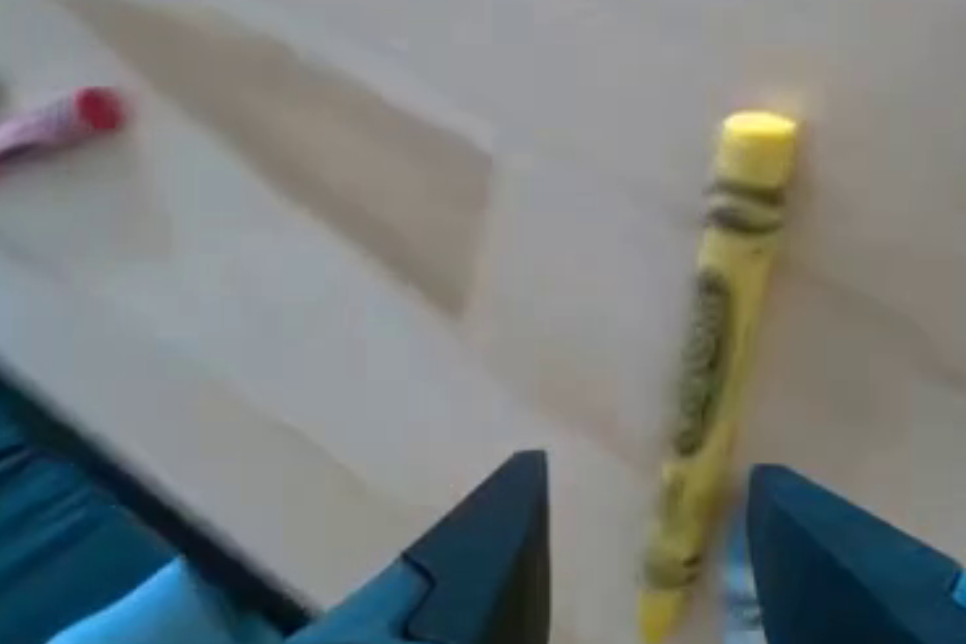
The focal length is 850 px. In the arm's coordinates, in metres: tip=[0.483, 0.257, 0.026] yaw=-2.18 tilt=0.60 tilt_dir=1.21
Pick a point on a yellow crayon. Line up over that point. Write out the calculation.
Yellow crayon: at (705, 367)
Where the gripper would land: (731, 431)
Offset right in the image ≈ -0.004 m
Offset up in the image ≈ 0.009 m
Image right, in the arm's axes = (cos(yaw), sin(yaw)) = (cos(-2.18), sin(-2.18)) = (-0.572, -0.820)
Image up, in the arm's axes = (-sin(yaw), cos(yaw)) = (0.820, -0.572)
Move = offset right × image right + offset up × image up = -0.004 × (-0.572, -0.820) + 0.009 × (0.820, -0.572) = (0.010, -0.002) m
Target = tip + move = (0.483, 0.257) + (0.010, -0.002) = (0.493, 0.255) m
Distance to move = √(0.010² + (-0.002)²) = 0.010 m
Lined up before moving (within 0.02 m)? 0.010 < 0.02, so yes
